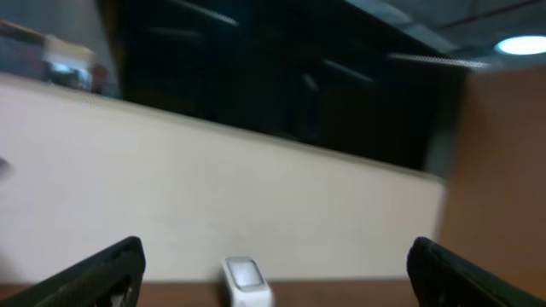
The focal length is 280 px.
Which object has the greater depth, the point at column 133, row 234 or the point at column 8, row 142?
the point at column 133, row 234

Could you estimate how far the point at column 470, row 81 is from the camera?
110.5 centimeters

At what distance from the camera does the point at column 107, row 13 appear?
64.3 centimeters

